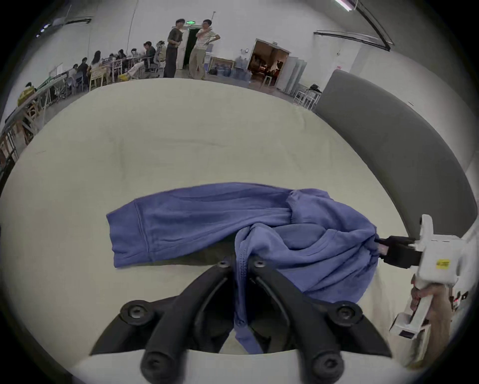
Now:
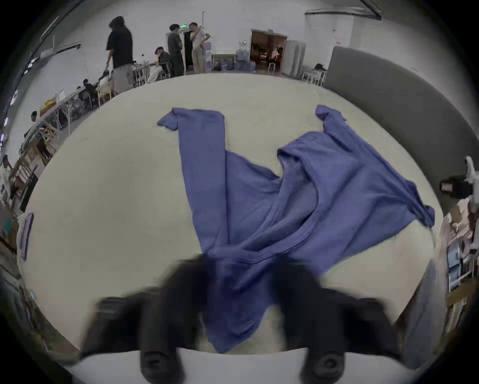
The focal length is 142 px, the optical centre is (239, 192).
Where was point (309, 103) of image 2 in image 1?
[287, 142]
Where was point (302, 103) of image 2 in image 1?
[278, 143]
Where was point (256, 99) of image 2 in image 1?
[212, 141]
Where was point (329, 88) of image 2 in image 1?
[318, 113]
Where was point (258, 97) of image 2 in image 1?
[217, 136]
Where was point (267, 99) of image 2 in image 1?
[228, 140]
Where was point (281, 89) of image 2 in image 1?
[258, 118]
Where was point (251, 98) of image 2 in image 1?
[206, 139]
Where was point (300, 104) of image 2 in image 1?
[274, 147]
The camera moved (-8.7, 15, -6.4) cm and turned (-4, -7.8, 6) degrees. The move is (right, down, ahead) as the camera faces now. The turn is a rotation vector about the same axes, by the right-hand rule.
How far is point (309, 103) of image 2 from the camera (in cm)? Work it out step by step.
Same point in image 1: (287, 142)
Lens distortion: too large to triangulate
Depth by eye ≈ 45.6 cm
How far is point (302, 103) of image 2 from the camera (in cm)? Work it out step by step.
Same point in image 1: (278, 143)
Lens distortion: too large to triangulate
Depth by eye ≈ 43.5 cm
